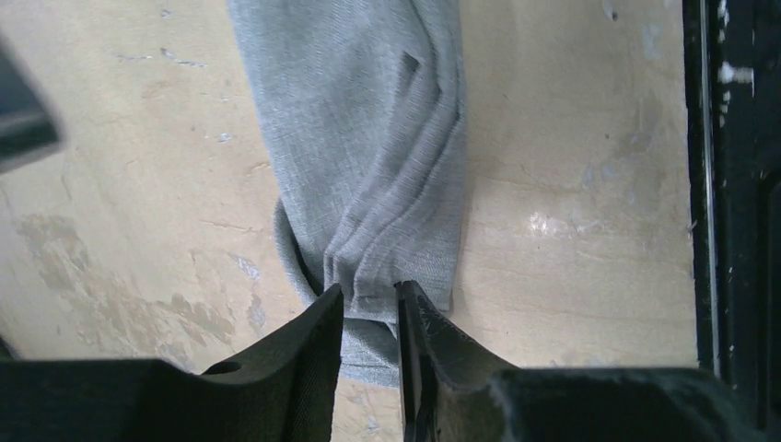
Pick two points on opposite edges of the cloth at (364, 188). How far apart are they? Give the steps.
True size ≈ 9.7 cm
Endpoints: (281, 195), (463, 181)
Apparent size = √((463 - 281)² + (195 - 181)²) = 183 px
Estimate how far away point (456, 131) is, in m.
0.18
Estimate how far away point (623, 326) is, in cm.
19.7
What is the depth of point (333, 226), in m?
0.22
